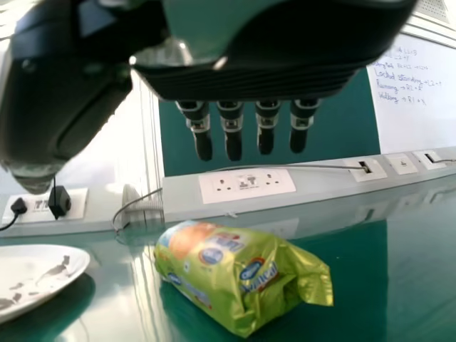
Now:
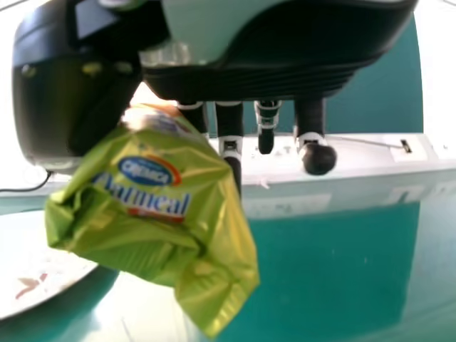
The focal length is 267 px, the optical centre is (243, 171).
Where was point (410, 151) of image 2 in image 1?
[369, 171]
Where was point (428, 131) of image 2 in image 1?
[386, 151]
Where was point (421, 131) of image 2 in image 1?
[378, 153]
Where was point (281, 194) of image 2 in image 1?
[249, 222]
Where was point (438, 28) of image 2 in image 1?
[387, 53]
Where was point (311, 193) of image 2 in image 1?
[278, 218]
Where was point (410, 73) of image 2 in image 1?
[363, 99]
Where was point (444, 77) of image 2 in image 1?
[396, 99]
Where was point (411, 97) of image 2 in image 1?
[366, 121]
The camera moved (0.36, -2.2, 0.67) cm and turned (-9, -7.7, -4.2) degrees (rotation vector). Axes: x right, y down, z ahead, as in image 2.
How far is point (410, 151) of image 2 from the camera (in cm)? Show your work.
In image 1: (369, 171)
Lens distortion: too large to triangulate
Depth by eye ≈ 61.8 cm
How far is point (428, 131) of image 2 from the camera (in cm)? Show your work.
In image 1: (386, 151)
Lens distortion: too large to triangulate
Depth by eye ≈ 69.4 cm
